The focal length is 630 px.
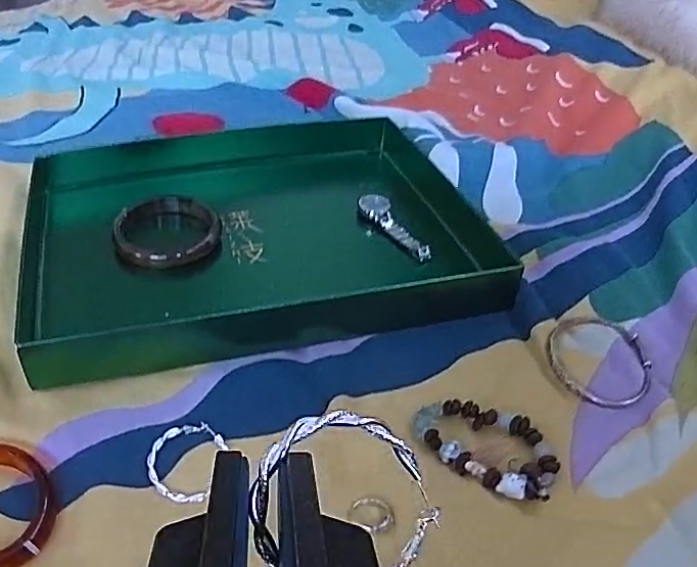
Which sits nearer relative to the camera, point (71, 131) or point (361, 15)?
point (71, 131)

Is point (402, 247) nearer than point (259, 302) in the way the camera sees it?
No

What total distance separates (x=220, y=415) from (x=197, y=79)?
44.7 cm

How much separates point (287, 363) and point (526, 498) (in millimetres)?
146

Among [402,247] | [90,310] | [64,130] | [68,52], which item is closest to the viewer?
[90,310]

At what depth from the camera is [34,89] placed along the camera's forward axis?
0.630m

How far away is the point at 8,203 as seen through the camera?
44.0 centimetres

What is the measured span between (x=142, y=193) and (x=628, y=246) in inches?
14.65

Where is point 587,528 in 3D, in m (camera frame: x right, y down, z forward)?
(0.117, 0.115, 0.270)

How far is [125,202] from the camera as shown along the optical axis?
0.453 m

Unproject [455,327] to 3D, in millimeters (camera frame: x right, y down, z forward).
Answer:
(65, 26, 378)

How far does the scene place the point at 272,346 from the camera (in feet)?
1.134

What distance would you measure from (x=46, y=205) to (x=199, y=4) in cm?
63.5

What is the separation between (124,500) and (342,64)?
0.570m

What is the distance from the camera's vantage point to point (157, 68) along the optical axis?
2.169 ft

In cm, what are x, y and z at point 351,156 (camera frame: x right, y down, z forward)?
(0.3, -10.9, 53.5)

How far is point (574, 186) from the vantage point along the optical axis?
0.490m

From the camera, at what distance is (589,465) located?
11.76 inches

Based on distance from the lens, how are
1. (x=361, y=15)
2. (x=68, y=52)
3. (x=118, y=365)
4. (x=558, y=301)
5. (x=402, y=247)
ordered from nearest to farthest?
(x=118, y=365), (x=558, y=301), (x=402, y=247), (x=68, y=52), (x=361, y=15)

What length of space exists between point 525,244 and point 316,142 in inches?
7.76

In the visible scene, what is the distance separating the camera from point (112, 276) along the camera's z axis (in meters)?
0.387

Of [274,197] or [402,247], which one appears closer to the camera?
[402,247]

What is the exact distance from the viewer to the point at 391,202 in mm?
484
